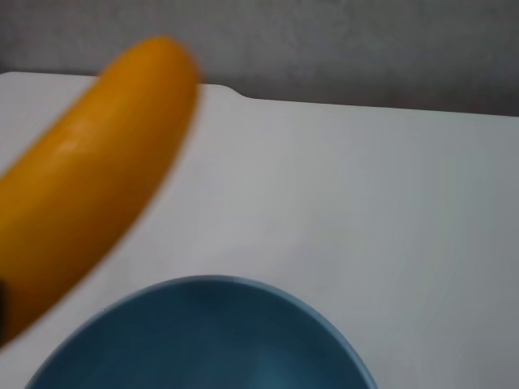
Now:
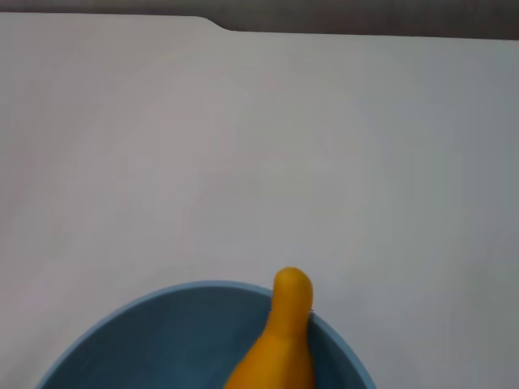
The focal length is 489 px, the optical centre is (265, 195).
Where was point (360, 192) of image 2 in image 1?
[354, 239]
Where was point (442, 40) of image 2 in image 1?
[431, 114]
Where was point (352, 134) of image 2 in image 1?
[349, 189]
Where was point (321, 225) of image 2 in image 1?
[319, 266]
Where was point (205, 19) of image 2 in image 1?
[227, 87]
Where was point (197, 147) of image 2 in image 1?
[211, 196]
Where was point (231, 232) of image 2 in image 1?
[238, 269]
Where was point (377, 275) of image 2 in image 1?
[367, 310]
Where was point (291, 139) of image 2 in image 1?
[295, 192]
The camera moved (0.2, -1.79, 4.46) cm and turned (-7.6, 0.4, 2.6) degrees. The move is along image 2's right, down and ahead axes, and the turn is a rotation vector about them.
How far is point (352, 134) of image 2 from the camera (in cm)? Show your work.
In image 1: (349, 189)
Lens distortion: small
With the camera's turn undone = (349, 189) rotated by (7.6, -0.4, -2.6) degrees = (345, 120)
Parallax in y = 120 - 134 = -14 px
Pixels from centre = 120 - 195 = -75 px
Depth = (focal length × move down - pixels from centre × move ahead) / parallax = (489 × (-1.79) - (-75) × 4.46) / (-14) = (-875.31 - (-334.5)) / (-14) = -540.81 / (-14) = 38.6 cm
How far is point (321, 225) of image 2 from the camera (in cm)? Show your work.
In image 1: (319, 266)
Lens distortion: small
With the camera's turn undone = (319, 266) rotated by (7.6, -0.4, -2.6) degrees = (317, 198)
Parallax in y = 198 - 225 = -27 px
Pixels from centre = 198 - 195 = 3 px
Depth = (focal length × move down - pixels from centre × move ahead) / parallax = (489 × (-1.79) - 3 × 4.46) / (-27) = (-875.31 - 13.38) / (-27) = -888.69 / (-27) = 32.9 cm
